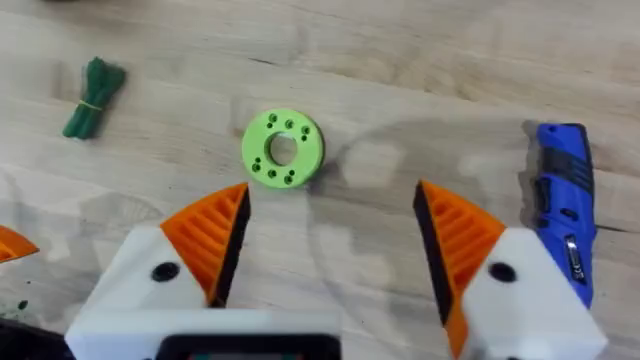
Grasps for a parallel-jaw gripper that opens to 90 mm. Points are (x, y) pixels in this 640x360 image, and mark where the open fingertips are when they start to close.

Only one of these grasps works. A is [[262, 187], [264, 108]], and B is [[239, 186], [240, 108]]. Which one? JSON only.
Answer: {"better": "A", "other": "slips"}

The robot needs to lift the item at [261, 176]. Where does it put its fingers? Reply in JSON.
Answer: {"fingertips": [[285, 146], [290, 101]]}

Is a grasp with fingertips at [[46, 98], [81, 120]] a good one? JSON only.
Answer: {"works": false, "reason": "finger_hits_object"}

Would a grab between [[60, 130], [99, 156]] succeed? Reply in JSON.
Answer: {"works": false, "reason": "slips"}

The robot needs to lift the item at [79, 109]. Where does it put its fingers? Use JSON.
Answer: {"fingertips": [[82, 78], [124, 106]]}

